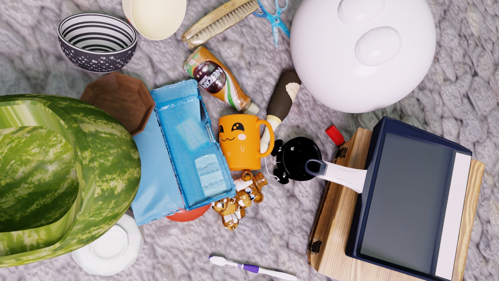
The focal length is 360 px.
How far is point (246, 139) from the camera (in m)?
0.62
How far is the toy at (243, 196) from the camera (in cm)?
66.4
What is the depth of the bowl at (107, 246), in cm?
57.3
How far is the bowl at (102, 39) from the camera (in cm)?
60.4
